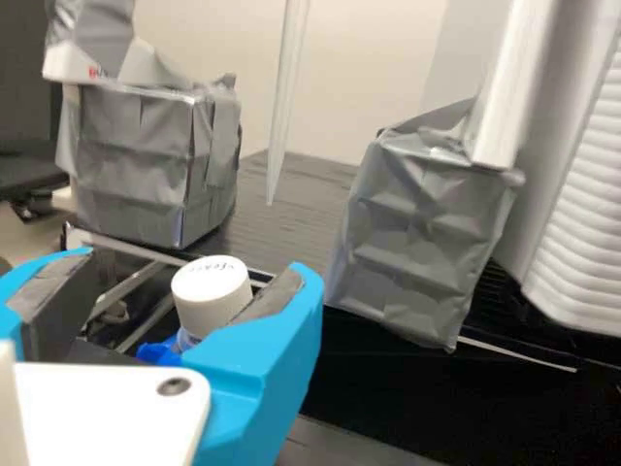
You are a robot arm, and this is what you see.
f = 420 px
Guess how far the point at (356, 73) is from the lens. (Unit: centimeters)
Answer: 80.1 cm
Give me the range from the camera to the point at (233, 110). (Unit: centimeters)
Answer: 36.1 cm
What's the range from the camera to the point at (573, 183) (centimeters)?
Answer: 22.6 cm
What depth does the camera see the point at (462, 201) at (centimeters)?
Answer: 23.6 cm
